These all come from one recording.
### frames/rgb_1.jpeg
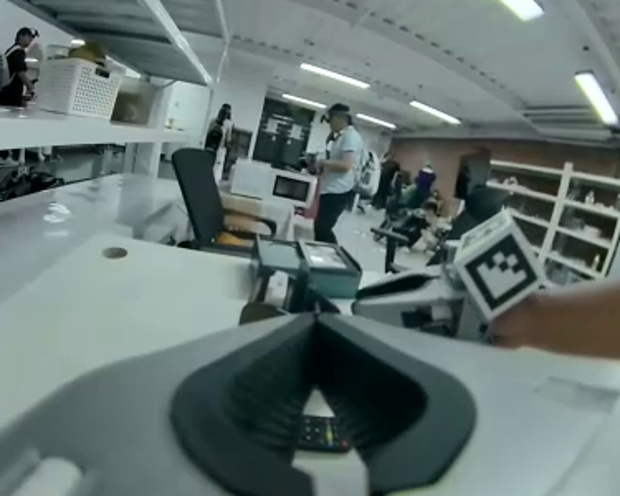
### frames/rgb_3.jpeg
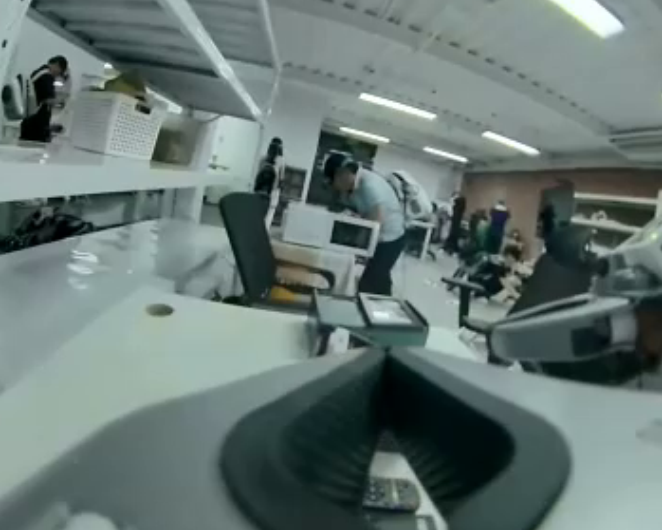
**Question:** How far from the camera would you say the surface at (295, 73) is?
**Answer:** around 4.00 m

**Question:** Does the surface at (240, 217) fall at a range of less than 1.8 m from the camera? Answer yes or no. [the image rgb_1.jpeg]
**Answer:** yes

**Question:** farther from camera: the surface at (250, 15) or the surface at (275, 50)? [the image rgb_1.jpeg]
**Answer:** the surface at (275, 50)

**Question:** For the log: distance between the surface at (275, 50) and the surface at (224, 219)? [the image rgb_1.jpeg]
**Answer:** around 4.00 m

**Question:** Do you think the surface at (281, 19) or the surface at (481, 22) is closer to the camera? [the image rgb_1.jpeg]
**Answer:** the surface at (481, 22)

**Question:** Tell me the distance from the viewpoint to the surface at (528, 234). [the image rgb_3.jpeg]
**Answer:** around 4.07 m

